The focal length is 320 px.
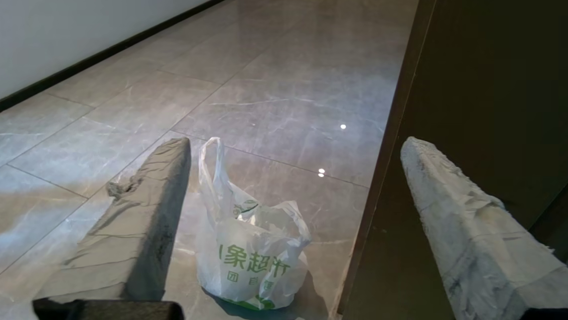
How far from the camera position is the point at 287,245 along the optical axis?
0.651 metres

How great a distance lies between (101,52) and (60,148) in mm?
831

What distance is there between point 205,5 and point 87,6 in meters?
1.061

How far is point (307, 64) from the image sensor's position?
177.7cm

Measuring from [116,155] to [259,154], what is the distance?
0.528 m

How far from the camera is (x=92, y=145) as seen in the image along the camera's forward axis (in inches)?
47.46

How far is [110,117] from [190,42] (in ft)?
2.814

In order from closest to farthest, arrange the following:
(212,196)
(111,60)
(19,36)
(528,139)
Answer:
(528,139)
(212,196)
(19,36)
(111,60)

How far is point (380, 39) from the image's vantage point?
2.078 m

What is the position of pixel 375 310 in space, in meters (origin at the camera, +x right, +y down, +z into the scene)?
(0.184, 0.303, 0.653)

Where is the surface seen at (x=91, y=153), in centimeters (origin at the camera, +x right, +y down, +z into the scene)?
(-71.8, -2.4, 116.9)

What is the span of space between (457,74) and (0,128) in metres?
1.645

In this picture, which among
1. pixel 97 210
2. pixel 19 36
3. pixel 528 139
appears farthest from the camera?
pixel 19 36

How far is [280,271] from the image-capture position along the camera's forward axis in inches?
26.40

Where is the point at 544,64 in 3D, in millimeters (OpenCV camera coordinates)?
(246, -91, 315)

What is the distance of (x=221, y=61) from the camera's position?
70.61 inches

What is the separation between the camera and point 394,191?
0.478m

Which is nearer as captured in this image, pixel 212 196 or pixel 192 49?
pixel 212 196

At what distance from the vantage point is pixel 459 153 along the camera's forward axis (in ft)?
1.308

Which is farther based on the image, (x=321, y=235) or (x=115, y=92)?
(x=115, y=92)

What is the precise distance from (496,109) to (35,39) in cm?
182.4

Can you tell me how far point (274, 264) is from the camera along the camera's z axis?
66.7cm

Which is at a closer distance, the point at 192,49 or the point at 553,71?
the point at 553,71
